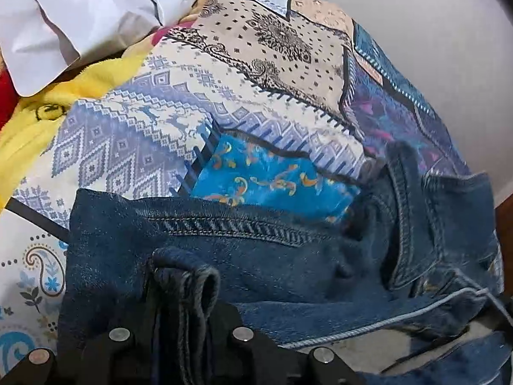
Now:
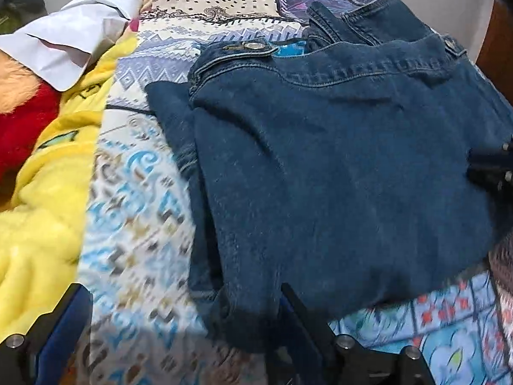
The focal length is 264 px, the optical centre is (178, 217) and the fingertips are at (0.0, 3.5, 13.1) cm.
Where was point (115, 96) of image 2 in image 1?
[33, 183]
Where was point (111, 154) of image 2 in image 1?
out of view
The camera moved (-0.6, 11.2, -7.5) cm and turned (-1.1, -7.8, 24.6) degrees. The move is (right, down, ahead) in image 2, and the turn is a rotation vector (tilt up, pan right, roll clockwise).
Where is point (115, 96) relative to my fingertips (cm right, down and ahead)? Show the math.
Same point in image 1: (33, 183)
Lens distortion: too large to triangulate
Estimated depth ≈ 20.5 cm
Right of the camera ≈ -5.4 cm
Down from the camera ≈ -10.4 cm
From the fingertips = (right, down, depth) - fingertips = (-5.4, -10.4, 20.5) - (0.0, 3.5, 13.1) = (-5.4, -13.9, 7.4) cm
Would closing now pinch that exact spot? no
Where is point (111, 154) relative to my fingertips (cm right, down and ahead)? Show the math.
Same point in image 1: out of view, so can't triangulate
Estimated depth ≈ 16.0 cm
Right of the camera ≈ -4.2 cm
Down from the camera ≈ -4.0 cm
From the fingertips = (right, down, depth) - fingertips = (-4.2, -4.0, 16.0) - (0.0, 3.5, 13.1) = (-4.2, -7.5, 2.9) cm
Would closing now pinch that exact spot? no
